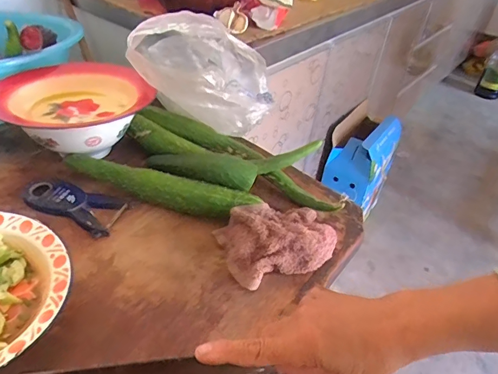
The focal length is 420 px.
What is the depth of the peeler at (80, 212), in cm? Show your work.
Edge pixels: (29, 183), (113, 223)
True span ≈ 12.9 cm
Span in pixels = √((113 - 29)² + (223 - 183)²) = 93 px
Distance = focal length × true span / span in pixels = 420 × 12.9 / 93 = 58.3 cm
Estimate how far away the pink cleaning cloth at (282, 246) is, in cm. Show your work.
Edge pixels: (213, 235), (337, 236)
True span ≈ 16.5 cm
Span in pixels = √((337 - 213)² + (236 - 235)²) = 124 px
Distance = focal length × true span / span in pixels = 420 × 16.5 / 124 = 55.9 cm
